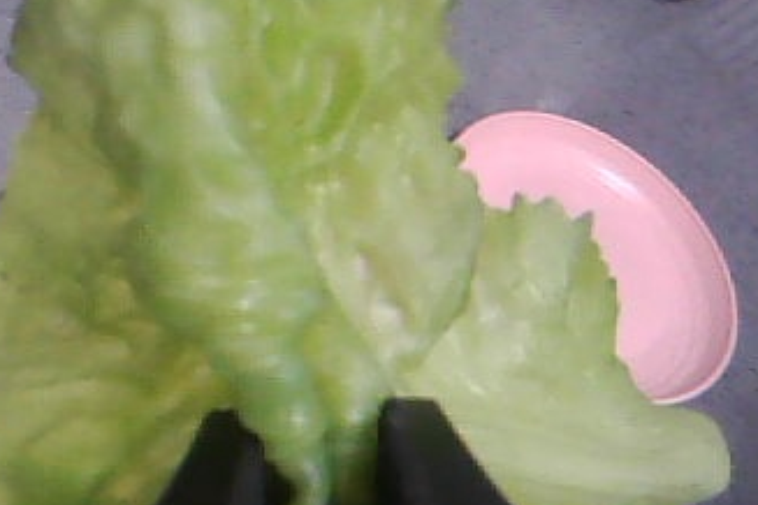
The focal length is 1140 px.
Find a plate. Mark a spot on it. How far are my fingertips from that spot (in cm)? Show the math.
Where the fingertips would meet: pixel (318, 478), depth ≈ 12.0 cm
Plate: pixel (678, 299), depth ≈ 68.1 cm
Forward = object depth - fingertip depth = 68.1 - 12.0 = 56.1 cm
Right of the fingertips ≈ 21.5 cm
Down from the fingertips ≈ 3.3 cm
Distance = √(forward² + right² + down²) = √(56.1² + 21.5² + 3.3²) = 60.2 cm
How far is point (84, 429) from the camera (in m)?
0.12
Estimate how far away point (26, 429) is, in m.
0.12
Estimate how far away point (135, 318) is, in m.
0.12
